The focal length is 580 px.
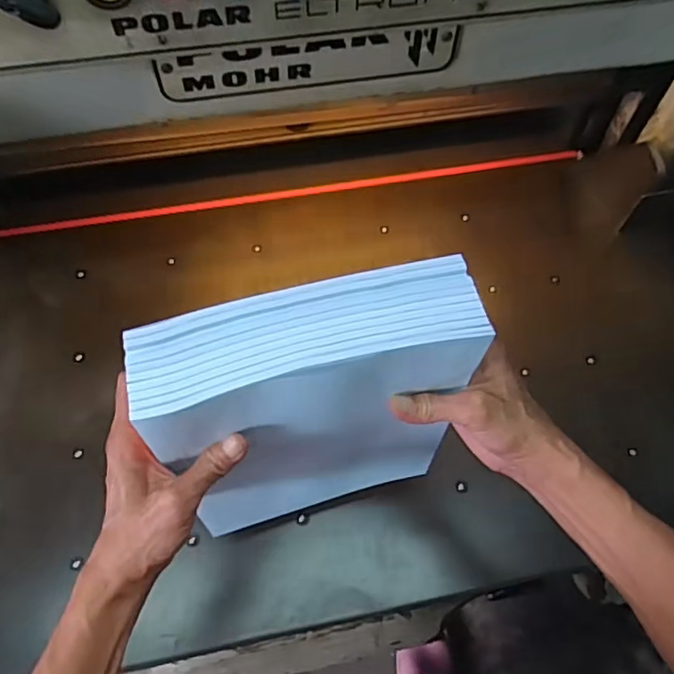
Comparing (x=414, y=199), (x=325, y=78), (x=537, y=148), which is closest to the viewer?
(x=325, y=78)

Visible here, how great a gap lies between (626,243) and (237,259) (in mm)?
523

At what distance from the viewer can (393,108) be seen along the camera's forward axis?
2.365 feet

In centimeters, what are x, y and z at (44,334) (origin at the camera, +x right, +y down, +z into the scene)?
(-36.8, -0.3, 72.9)

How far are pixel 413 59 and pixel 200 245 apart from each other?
37.3cm

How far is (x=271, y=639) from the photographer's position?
56.0 centimetres

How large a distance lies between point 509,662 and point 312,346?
1314mm

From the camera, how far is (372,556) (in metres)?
0.592

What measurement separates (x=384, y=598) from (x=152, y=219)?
540mm

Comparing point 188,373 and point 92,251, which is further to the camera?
point 92,251

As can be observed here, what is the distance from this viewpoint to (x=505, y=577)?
0.645 m

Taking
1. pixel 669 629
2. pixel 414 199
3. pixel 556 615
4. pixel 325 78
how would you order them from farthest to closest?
pixel 556 615
pixel 414 199
pixel 325 78
pixel 669 629

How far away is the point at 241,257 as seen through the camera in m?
0.777

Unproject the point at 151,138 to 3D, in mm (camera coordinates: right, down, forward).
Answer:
(-216, -230, 673)

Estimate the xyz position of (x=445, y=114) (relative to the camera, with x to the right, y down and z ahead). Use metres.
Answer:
(0.142, -0.291, 0.759)

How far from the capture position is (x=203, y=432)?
356 millimetres

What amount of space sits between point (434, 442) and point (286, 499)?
148 mm

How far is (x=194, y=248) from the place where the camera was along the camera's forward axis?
0.772m

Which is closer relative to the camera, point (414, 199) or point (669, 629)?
point (669, 629)

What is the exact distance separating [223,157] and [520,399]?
72.3cm

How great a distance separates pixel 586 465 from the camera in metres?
0.397

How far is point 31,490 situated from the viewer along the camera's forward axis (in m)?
0.647

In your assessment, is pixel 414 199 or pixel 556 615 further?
pixel 556 615
